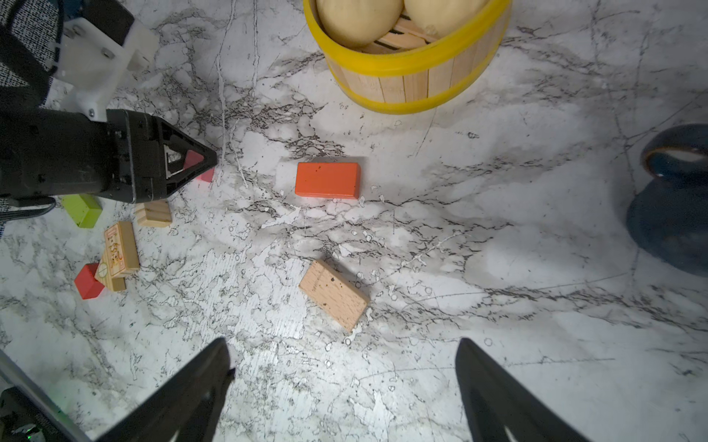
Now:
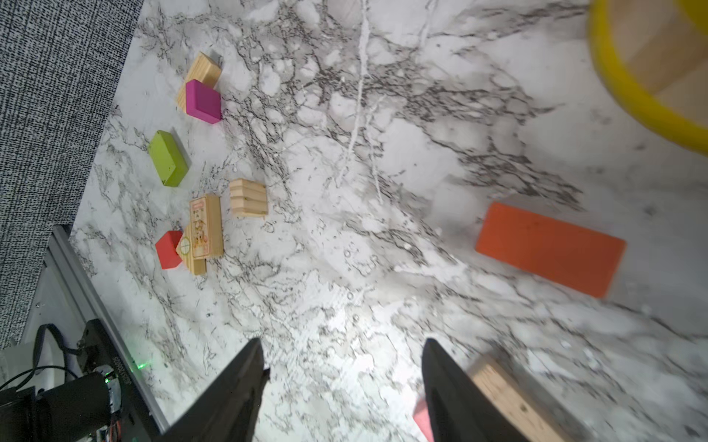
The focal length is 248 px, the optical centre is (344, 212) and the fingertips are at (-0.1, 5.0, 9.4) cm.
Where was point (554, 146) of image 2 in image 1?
[328, 125]
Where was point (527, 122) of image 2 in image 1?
[313, 116]
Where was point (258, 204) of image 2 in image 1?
[162, 214]
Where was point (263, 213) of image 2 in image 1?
[167, 221]
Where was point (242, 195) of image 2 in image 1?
[144, 207]
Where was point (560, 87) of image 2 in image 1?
[324, 94]
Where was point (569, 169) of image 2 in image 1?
[336, 136]
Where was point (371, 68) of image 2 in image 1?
[227, 104]
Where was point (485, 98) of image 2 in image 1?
[291, 108]
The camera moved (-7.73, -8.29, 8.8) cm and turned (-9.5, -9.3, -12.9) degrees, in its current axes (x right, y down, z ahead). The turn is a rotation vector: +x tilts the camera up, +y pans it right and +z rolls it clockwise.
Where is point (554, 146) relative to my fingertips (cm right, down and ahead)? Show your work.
In image 1: (328, 125)
Lens distortion: small
Without the rotation = (328, 125) rotated by (9.5, 9.3, 12.9) degrees = (395, 78)
Disparity in x = 395 - 554 = -159 px
Pixels from centre = 395 - 344 = 51 px
Depth = (focal length · move right - pixels from centre · move ahead) / disparity = (248 · (-7.73) - 51 · 8.8) / (-159) = (-1917.04 - 448.8) / (-159) = -2365.84 / (-159) = 14.9 cm
Right of the camera ≈ 12.7 cm
Down from the camera ≈ -3.7 cm
From the fingertips = (right, down, depth) - fingertips = (12.7, -3.7, 14.9) - (-0.1, 5.0, 9.4) = (12.8, -8.7, 5.5) cm
Is that point where the fingertips would close? no
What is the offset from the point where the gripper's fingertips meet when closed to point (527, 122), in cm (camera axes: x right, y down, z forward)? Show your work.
In image 1: (313, 116)
Lens distortion: small
Without the rotation = (313, 116) rotated by (9.5, 9.3, 12.9) degrees = (381, 65)
Disparity in x = 381 - 527 = -146 px
Pixels from centre = 381 - 344 = 37 px
Depth = (focal length · move right - pixels from centre · move ahead) / disparity = (248 · (-7.73) - 37 · 8.8) / (-146) = (-1917.04 - 325.6) / (-146) = -2242.64 / (-146) = 15.4 cm
Right of the camera ≈ 11.5 cm
Down from the camera ≈ -5.3 cm
From the fingertips = (right, down, depth) - fingertips = (11.5, -5.3, 15.4) - (-0.1, 5.0, 9.4) = (11.6, -10.3, 6.0) cm
Is that point where the fingertips would close? no
